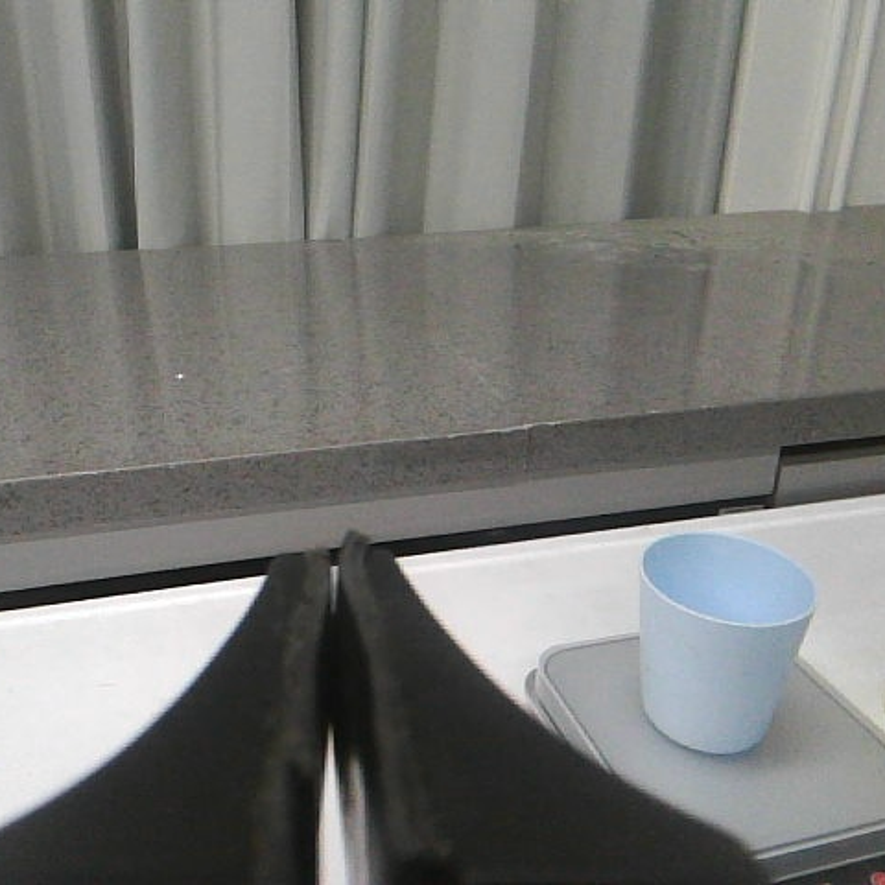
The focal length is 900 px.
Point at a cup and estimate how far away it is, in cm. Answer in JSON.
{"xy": [725, 600], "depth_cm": 44.8}
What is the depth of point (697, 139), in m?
1.267
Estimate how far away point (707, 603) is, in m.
0.451
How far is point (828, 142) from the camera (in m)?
1.273
